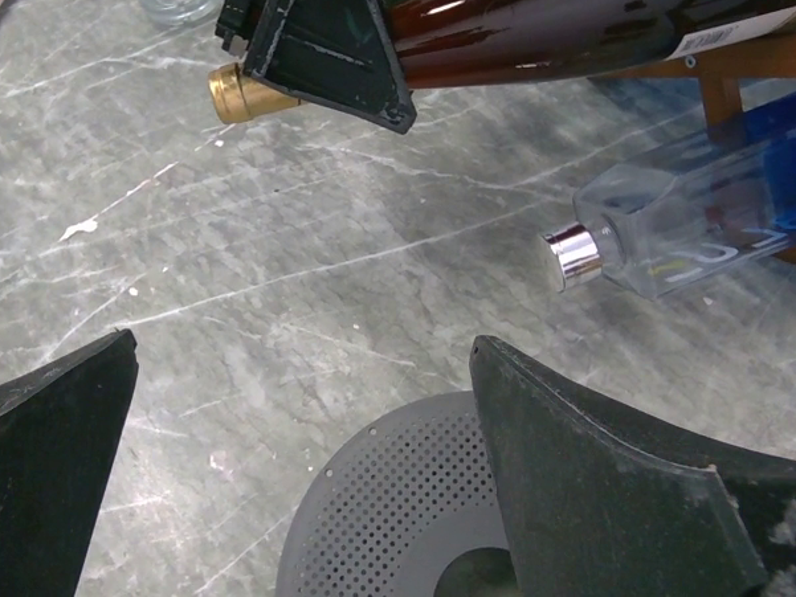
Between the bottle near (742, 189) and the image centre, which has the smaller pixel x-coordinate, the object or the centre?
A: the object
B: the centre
B
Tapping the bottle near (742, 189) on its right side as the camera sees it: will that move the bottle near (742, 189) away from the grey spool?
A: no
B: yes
A
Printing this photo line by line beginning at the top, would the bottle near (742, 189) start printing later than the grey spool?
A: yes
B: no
B
